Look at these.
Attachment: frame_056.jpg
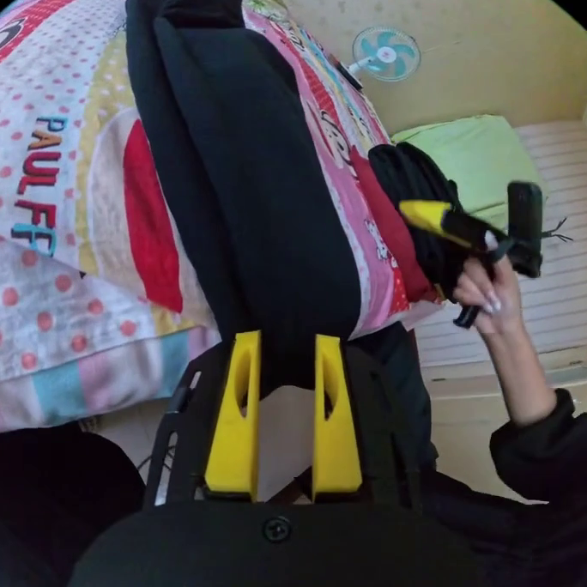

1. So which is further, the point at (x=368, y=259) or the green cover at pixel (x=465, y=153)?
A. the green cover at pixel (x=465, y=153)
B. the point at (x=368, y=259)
A
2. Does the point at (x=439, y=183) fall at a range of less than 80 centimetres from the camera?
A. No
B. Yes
B
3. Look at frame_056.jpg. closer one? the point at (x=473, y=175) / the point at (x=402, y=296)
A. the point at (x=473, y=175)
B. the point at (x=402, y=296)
B
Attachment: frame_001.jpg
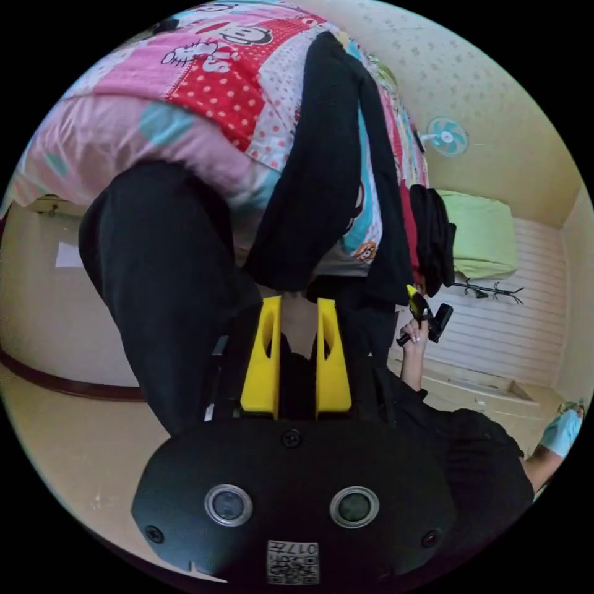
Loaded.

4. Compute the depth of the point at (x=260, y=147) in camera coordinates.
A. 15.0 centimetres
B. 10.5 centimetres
A
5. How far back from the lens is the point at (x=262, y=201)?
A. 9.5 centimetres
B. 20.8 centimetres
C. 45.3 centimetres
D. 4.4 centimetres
B
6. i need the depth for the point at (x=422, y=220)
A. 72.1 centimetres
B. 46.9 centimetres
B
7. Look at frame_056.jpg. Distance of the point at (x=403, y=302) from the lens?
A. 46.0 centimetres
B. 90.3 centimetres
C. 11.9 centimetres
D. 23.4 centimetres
A
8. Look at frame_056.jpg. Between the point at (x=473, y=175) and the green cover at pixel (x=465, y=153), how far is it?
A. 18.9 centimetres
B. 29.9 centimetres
A
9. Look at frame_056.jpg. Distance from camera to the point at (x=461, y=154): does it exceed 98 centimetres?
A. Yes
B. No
A
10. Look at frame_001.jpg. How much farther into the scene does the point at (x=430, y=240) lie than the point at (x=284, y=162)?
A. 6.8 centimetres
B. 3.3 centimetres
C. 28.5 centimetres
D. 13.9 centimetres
C
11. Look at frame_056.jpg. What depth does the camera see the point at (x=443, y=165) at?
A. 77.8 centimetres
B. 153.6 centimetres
B
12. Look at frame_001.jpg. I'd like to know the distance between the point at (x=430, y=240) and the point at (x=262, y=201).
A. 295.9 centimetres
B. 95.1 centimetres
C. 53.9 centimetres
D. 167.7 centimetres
C
